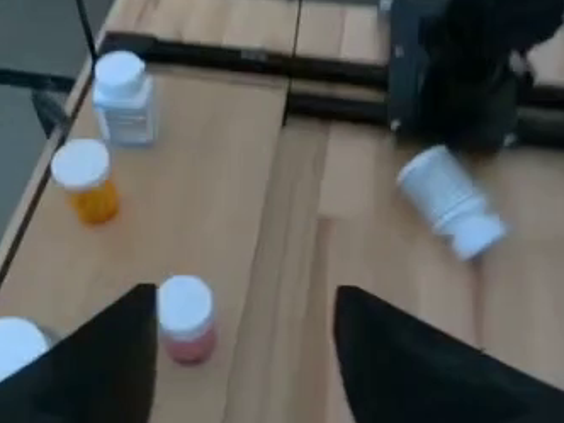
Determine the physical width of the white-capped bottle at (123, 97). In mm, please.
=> 50
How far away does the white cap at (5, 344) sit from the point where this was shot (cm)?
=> 29.6
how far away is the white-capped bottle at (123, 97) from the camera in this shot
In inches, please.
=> 18.2
